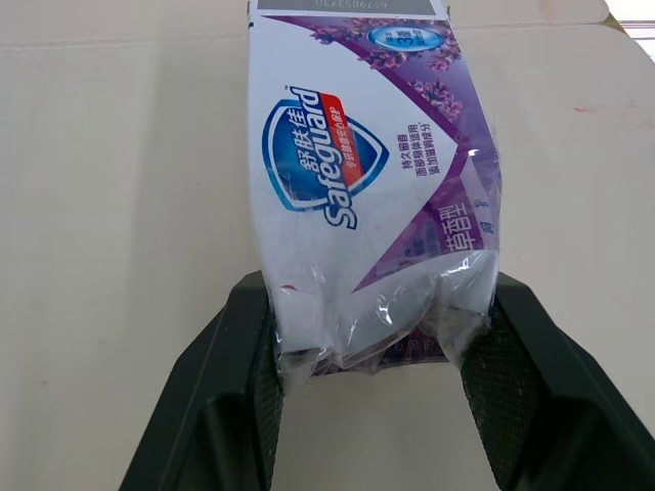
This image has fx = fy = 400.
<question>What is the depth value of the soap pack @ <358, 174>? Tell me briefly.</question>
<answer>Around 83 mm.</answer>
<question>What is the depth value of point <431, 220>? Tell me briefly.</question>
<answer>Around 78 mm.</answer>
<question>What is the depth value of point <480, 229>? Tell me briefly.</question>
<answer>Around 76 mm.</answer>
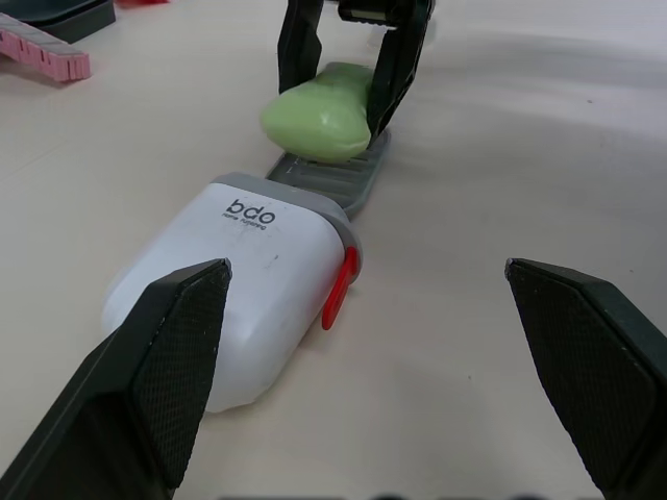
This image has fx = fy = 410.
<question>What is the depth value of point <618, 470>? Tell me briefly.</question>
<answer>Around 65 mm.</answer>
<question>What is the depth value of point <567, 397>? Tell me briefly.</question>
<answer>Around 78 mm.</answer>
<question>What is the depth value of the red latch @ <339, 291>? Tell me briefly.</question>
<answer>Around 152 mm.</answer>
